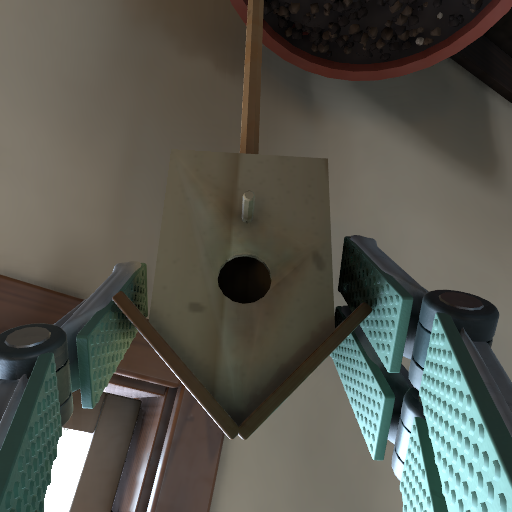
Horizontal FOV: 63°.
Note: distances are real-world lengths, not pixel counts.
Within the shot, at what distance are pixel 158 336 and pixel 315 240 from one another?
0.067 m

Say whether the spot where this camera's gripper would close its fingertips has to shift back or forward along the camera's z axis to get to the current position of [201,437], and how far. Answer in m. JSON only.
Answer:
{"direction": "forward", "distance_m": 0.227}

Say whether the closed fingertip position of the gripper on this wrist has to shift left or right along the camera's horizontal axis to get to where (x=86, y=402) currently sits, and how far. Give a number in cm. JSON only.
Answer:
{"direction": "left", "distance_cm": 4.7}

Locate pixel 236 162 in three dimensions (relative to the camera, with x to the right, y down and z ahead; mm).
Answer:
(-8, -38, 171)

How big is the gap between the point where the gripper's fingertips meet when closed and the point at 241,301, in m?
0.037

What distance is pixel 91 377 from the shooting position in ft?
0.422

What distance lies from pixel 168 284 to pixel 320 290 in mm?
55

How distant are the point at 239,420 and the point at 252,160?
3.91 inches

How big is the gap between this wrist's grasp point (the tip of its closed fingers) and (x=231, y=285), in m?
0.042

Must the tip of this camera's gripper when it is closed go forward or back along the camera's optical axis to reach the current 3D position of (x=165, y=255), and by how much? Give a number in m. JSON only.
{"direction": "back", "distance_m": 0.020}

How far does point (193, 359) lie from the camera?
14.0 centimetres

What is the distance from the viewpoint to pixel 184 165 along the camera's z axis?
16.9cm

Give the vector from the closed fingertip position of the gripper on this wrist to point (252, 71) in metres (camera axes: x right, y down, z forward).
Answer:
(0.004, -0.124, 0.053)

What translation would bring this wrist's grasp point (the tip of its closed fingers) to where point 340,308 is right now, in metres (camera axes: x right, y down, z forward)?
(0.045, 0.000, 0.020)

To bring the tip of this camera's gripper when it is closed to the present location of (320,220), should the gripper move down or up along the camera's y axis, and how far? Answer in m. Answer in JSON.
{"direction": "up", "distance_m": 0.038}

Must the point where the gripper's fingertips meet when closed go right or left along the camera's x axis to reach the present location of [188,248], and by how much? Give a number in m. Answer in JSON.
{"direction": "left", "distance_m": 0.019}

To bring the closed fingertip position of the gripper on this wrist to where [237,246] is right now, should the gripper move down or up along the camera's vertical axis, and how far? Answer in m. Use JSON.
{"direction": "up", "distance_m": 0.027}

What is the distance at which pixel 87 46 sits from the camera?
0.488 metres

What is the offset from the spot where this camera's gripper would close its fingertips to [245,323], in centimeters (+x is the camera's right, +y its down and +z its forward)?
(0.2, 0.0, -2.8)

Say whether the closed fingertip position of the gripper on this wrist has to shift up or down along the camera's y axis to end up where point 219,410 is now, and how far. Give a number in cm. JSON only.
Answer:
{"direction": "down", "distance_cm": 2.3}
